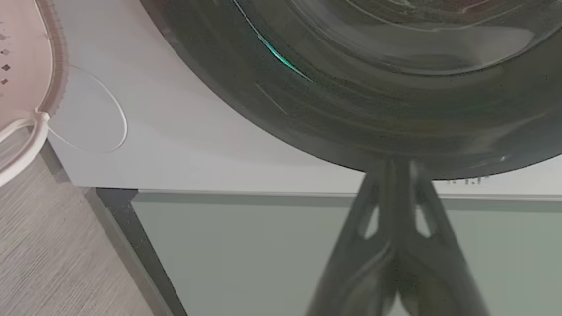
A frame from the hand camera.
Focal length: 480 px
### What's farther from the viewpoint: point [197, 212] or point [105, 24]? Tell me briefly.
Point [197, 212], I'd say.

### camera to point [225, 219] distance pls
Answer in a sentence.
The depth is 26.3 inches.

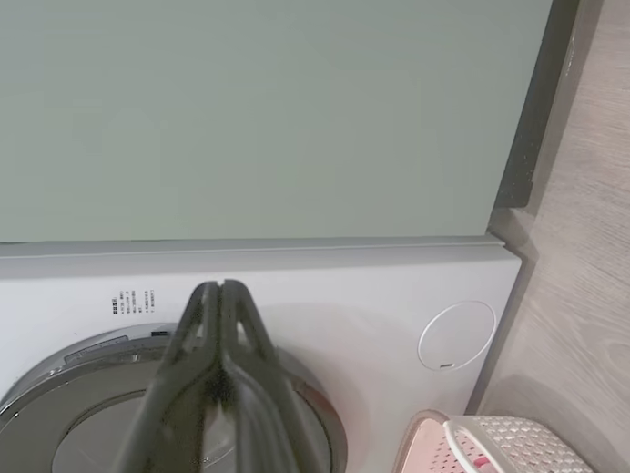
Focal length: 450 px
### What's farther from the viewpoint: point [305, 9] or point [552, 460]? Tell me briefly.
Point [552, 460], I'd say.

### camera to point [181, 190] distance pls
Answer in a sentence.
The depth is 18.1 inches.

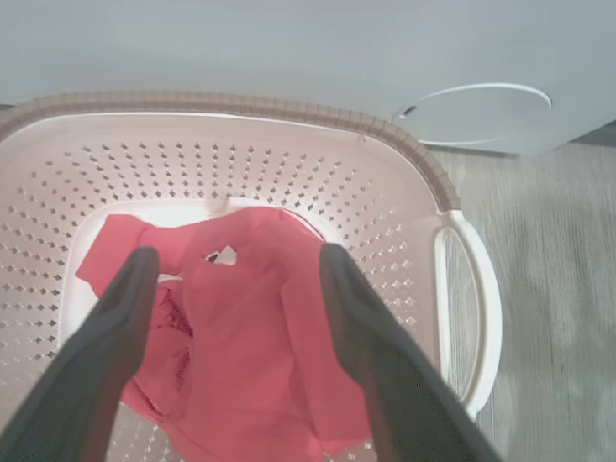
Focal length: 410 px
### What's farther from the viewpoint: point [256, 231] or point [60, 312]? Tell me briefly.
Point [60, 312], I'd say.

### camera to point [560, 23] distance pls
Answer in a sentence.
The depth is 9.5 inches.

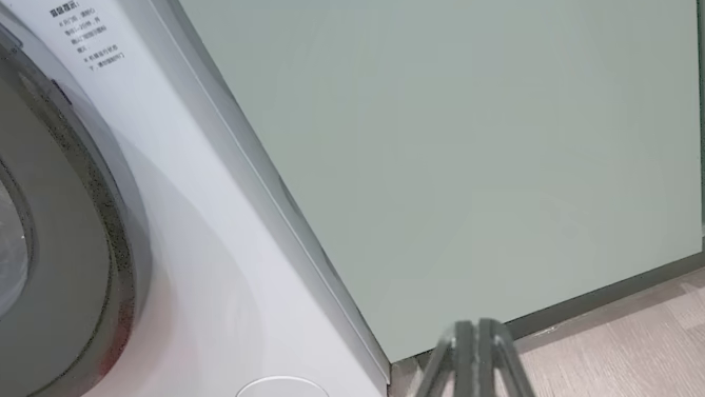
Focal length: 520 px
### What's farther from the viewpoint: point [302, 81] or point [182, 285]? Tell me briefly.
Point [182, 285], I'd say.

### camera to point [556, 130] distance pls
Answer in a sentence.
The depth is 19.9 inches.

